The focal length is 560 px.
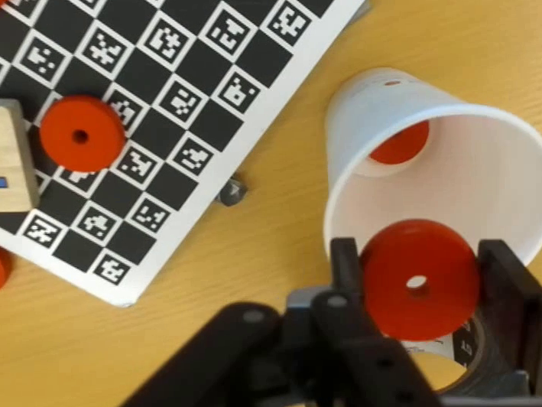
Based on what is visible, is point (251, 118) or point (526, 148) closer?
point (526, 148)

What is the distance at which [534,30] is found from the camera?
0.280m

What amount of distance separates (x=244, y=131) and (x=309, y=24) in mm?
60

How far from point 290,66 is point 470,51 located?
0.098m

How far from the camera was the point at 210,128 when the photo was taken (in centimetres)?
27.6

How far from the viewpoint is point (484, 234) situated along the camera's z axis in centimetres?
23.9

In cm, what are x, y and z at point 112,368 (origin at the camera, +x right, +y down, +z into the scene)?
(-10.0, 10.5, 36.7)

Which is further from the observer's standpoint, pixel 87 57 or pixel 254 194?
pixel 254 194

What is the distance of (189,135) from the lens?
0.910 feet

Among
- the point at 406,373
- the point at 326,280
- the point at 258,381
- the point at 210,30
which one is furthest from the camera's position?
the point at 326,280

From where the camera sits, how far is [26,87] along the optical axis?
268 millimetres

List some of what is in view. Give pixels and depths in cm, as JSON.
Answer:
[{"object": "white cup", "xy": [476, 180], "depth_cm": 25.1}, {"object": "orange disc", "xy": [421, 294], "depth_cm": 16.3}]

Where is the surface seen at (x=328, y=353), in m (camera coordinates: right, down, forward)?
(0.011, 0.029, 0.109)

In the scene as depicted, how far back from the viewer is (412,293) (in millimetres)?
163

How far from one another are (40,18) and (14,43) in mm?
17

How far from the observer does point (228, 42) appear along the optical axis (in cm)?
25.8

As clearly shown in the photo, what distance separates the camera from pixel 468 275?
0.528 ft

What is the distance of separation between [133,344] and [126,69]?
0.179m
